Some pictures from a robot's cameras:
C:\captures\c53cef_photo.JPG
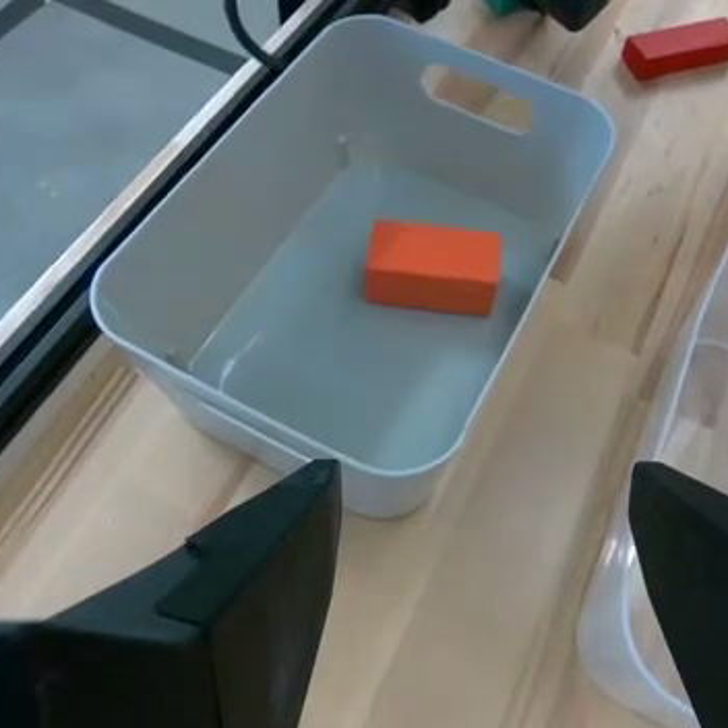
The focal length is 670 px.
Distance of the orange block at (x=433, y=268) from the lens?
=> 0.304 m
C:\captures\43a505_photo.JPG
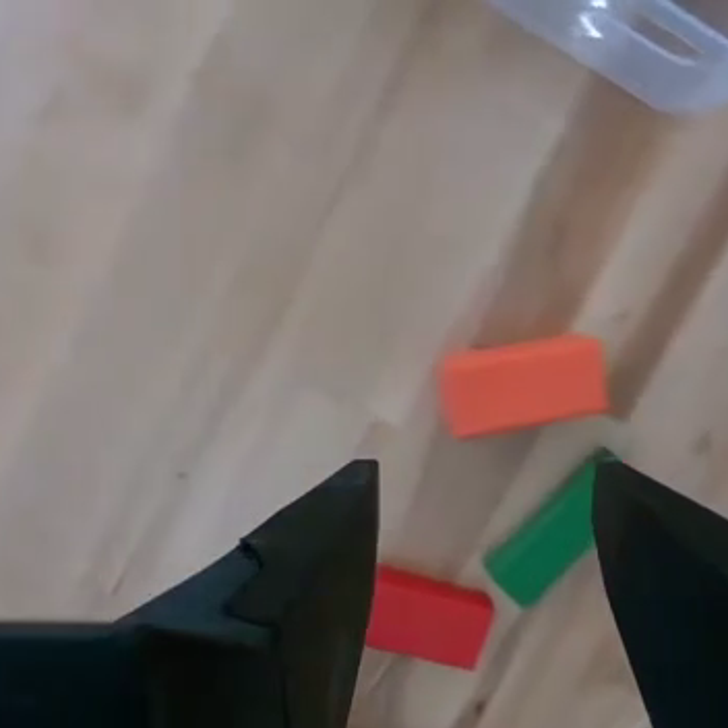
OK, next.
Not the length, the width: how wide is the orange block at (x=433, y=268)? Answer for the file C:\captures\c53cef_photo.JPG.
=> 0.040 m
